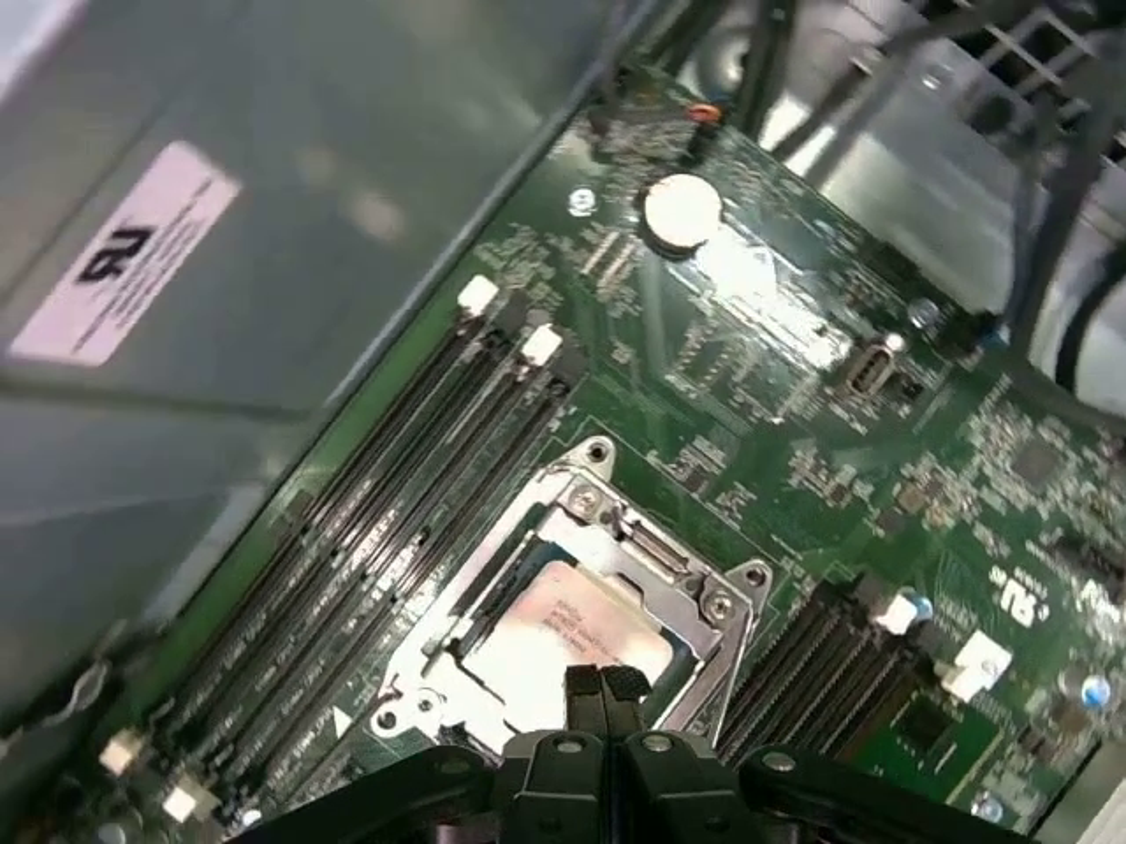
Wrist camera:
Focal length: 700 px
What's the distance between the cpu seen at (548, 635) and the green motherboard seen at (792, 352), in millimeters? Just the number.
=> 103
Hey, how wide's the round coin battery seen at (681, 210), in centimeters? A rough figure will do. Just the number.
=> 2
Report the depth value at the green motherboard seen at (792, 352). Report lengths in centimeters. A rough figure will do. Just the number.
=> 19
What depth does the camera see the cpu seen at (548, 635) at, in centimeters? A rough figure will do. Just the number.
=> 19
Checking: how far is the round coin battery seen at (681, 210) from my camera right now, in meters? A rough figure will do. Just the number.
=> 0.19
